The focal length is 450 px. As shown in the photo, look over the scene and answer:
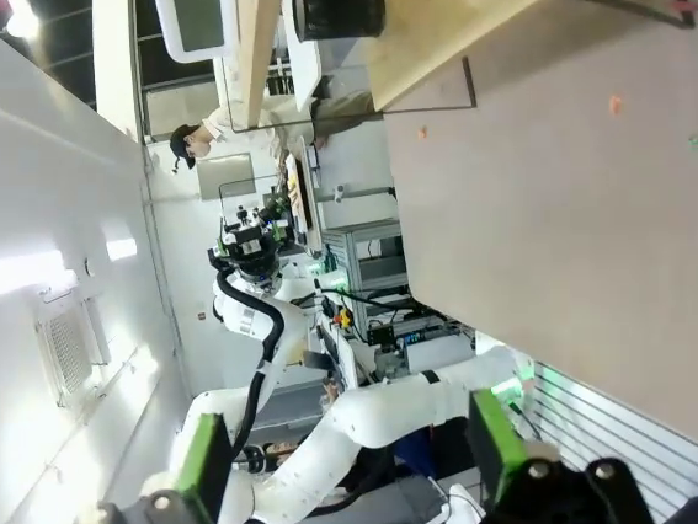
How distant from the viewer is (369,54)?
56.2 centimetres

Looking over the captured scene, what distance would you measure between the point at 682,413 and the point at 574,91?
1.176 ft

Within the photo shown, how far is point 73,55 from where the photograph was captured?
4.694m

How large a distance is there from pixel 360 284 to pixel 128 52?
4.990 metres

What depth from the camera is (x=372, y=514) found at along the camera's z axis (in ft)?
10.842

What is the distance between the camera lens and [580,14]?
36.9cm

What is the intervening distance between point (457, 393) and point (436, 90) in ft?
1.932

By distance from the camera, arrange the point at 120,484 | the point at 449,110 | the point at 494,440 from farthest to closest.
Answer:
the point at 120,484 → the point at 449,110 → the point at 494,440

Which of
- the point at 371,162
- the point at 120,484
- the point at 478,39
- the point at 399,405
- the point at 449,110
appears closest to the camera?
the point at 478,39

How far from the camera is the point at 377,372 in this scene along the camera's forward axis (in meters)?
2.473

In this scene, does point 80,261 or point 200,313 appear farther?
point 200,313

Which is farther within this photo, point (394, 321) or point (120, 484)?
point (120, 484)

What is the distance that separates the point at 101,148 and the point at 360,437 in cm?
418.7

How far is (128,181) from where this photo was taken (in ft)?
15.677

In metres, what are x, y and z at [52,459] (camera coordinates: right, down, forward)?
(-1.718, 1.141, 1.962)

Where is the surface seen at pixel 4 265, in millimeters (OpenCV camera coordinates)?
(-1923, 3, 1931)

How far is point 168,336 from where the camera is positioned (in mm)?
5544

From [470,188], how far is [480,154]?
7.0 centimetres

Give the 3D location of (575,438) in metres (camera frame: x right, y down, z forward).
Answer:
(0.430, 0.329, 0.710)

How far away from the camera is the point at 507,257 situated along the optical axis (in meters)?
0.630

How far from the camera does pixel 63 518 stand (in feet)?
6.104

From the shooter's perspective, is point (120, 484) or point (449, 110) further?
point (120, 484)

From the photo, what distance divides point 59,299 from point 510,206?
9.830ft
